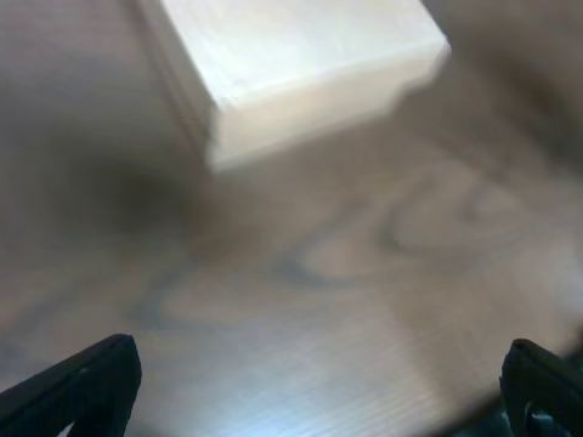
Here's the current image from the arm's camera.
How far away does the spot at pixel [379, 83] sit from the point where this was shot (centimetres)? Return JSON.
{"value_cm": 30.0}

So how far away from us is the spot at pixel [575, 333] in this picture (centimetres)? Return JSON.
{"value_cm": 36.9}

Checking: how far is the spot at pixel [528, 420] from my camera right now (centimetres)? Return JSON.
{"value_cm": 8.1}

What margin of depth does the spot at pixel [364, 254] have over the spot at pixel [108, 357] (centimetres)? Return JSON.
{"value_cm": 25.7}

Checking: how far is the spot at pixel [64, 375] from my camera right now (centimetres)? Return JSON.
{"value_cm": 7.4}

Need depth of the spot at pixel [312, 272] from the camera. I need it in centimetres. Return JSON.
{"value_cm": 32.9}

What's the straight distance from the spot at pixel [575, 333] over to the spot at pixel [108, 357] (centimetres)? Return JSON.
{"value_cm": 43.5}

